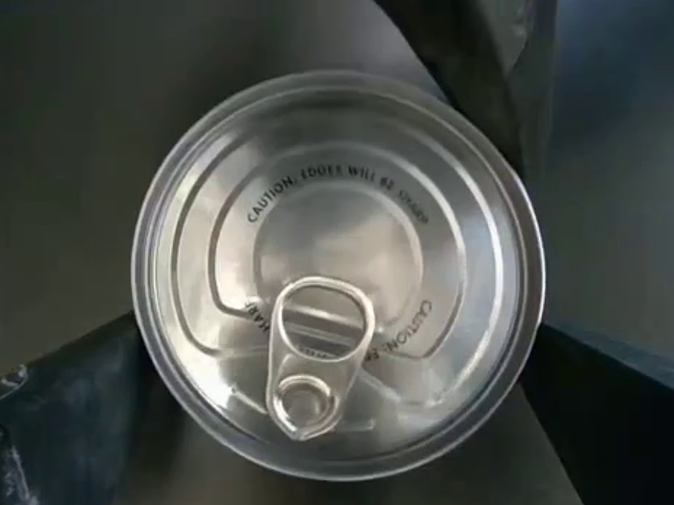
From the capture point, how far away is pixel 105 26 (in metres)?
0.148

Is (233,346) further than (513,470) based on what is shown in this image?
No

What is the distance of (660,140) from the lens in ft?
0.508

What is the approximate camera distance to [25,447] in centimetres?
5.8

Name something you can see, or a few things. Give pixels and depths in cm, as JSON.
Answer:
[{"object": "silver-topped can", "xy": [339, 269], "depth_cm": 9.9}]

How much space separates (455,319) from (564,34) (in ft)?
0.386

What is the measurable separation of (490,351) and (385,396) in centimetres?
2.3

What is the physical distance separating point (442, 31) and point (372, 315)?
0.054 m

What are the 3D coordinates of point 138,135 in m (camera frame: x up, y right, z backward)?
(0.036, -0.061, -0.141)

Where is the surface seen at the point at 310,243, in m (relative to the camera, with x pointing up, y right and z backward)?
(0.002, -0.006, -0.099)

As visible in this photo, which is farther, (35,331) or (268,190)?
(35,331)

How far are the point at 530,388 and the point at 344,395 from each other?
0.040 m

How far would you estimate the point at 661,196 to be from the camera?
5.94 inches

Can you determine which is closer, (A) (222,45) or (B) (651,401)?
(B) (651,401)

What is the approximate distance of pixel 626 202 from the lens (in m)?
0.149

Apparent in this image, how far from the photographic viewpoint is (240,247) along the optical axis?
0.319 ft

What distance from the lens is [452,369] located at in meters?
0.096

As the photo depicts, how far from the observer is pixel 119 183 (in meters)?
0.137
